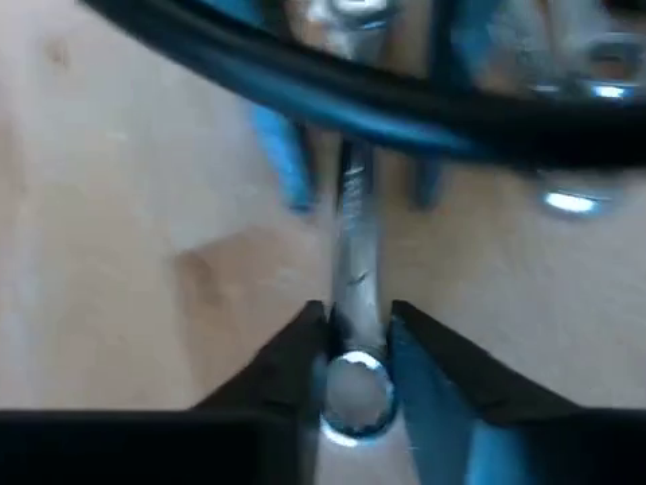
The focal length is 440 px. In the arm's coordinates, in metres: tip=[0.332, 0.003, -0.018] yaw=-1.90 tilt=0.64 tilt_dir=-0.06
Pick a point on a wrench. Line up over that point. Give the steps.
Wrench: pixel (354, 291)
Going straight down, the gripper lands at: (364, 322)
Error right in the image ≈ -0.001 m
Error up in the image ≈ 0.005 m
Image right, in the arm's axes = (cos(yaw), sin(yaw)) = (cos(-1.90), sin(-1.90)) = (-0.323, -0.946)
Image up, in the arm's axes = (-sin(yaw), cos(yaw)) = (0.946, -0.323)
Move = error right * image right + error up * image up = -0.001 * (-0.323, -0.946) + 0.005 * (0.946, -0.323) = (0.005, -0.001) m
Goal = tip + move = (0.332, 0.003) + (0.005, -0.001) = (0.337, 0.002) m
Length of the move = sqrt(0.005^2 + (-0.001)^2) = 0.005 m
Lined up to begin with (within 0.02 m)? 0.005 < 0.02, so yes
